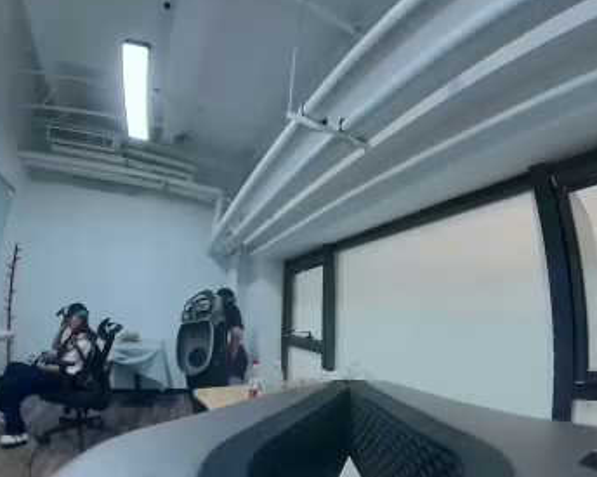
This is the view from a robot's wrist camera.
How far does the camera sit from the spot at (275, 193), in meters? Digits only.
1.81
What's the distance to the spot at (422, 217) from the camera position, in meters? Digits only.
1.39
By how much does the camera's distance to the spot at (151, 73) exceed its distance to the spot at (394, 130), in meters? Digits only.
1.12
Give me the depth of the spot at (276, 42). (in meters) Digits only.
1.84
